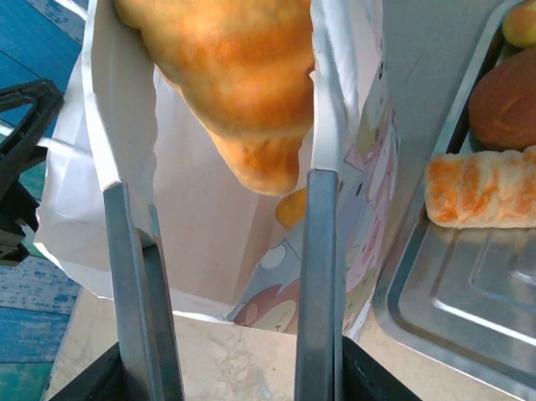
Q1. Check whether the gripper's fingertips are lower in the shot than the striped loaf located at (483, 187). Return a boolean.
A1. True.

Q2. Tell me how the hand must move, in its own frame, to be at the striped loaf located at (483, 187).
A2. In the end effector's frame, the offset from the fingertips to the striped loaf located at (483, 187) is 19.0 cm right, 3.1 cm down and 19.9 cm forward.

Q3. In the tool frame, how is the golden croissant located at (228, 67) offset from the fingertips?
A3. Move 0.2 cm left, 6.3 cm up and 6.0 cm forward.

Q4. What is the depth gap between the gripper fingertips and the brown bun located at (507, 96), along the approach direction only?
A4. Looks like 24.8 cm.

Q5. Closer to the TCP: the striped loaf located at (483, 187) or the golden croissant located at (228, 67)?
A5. Closest is the golden croissant.

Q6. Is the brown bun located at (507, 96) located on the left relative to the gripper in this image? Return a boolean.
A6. False

